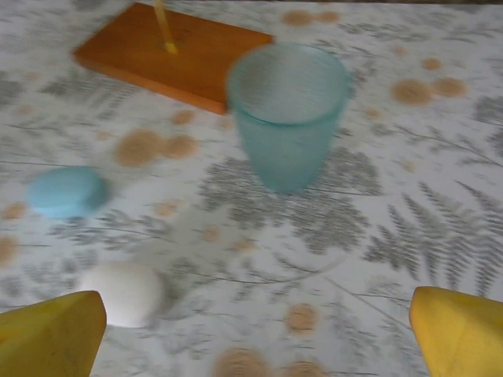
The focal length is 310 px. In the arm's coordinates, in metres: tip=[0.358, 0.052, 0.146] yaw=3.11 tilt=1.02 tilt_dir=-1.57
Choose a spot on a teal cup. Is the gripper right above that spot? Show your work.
Teal cup: at (288, 114)
Where the gripper would land: (269, 350)
Offset right in the picture ~ 0.022 m
Offset up in the picture ~ 0.137 m
Picture right, in the arm's axes = (cos(yaw), sin(yaw)) = (cos(3.11), sin(3.11)) = (-1.000, 0.032)
Picture up, in the arm's axes = (-sin(yaw), cos(yaw)) = (-0.032, -1.000)
Move = offset right * picture right + offset up * picture up = 0.022 * (-1.000, 0.032) + 0.137 * (-0.032, -1.000) = (-0.026, -0.136) m
Target = tip + move = (0.358, 0.052) + (-0.026, -0.136) = (0.332, -0.084) m
Length of the move = sqrt((-0.026)**2 + (-0.136)**2) = 0.138 m
Lined up (within 0.02 m)? 0.138 >= 0.02, so no
